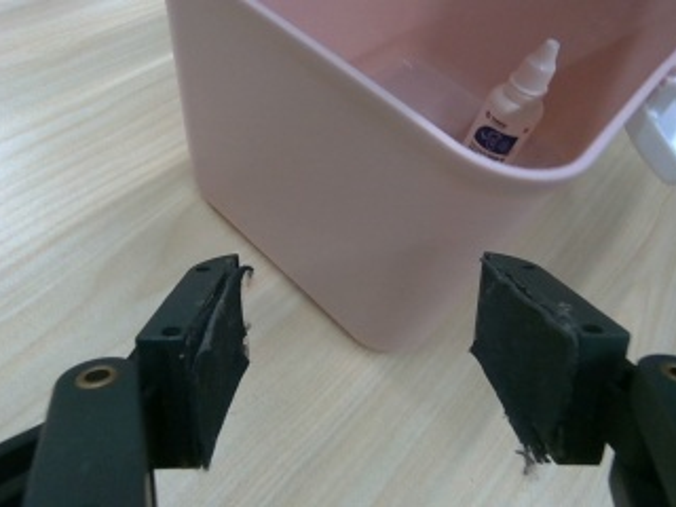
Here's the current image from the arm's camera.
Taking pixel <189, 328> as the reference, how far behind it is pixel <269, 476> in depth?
10.5 centimeters.
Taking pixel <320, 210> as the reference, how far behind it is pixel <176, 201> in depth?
7.4 centimeters.
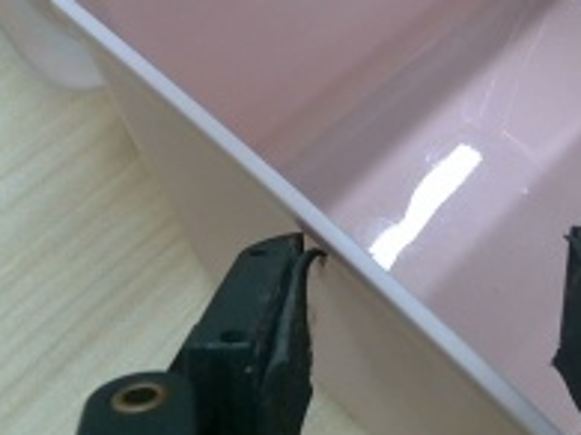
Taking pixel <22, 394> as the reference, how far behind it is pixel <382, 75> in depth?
4.1 centimeters.
